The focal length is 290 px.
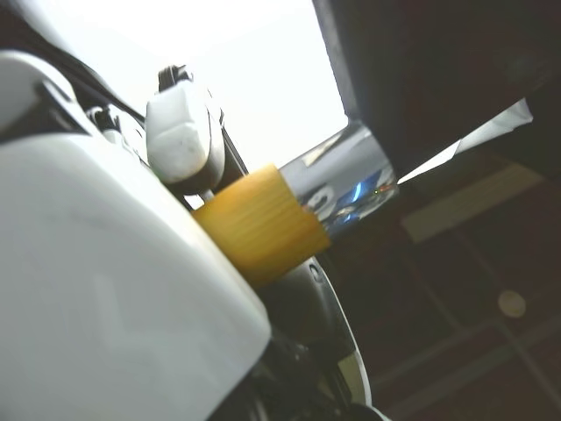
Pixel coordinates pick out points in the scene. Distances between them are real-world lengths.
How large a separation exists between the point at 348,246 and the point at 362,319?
45.9 cm

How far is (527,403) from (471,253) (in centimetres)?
81.5

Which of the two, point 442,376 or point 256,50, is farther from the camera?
point 442,376

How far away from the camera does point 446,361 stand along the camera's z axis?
5.303 ft

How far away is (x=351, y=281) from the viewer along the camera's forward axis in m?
1.841

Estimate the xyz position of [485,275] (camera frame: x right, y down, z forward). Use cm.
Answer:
(112.9, 23.4, 166.4)

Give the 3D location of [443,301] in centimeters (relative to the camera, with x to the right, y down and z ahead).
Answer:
(89.8, 38.7, 169.8)

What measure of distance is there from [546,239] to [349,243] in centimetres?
112.7

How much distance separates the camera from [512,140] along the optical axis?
0.612 m

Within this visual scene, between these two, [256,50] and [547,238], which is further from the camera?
[547,238]

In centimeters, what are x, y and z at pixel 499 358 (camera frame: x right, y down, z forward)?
(113.9, 67.3, 155.1)

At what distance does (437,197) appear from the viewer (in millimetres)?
1716

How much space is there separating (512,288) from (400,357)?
75.2 cm

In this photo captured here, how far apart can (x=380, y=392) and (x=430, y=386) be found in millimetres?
279

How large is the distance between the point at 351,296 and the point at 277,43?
66.13 inches

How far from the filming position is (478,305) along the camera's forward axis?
64.74 inches

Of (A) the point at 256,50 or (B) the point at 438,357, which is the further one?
(B) the point at 438,357

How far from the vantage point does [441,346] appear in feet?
5.406

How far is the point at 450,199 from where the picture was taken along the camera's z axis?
5.583 ft

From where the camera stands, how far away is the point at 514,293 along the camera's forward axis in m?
1.607

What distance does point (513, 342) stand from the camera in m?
1.553
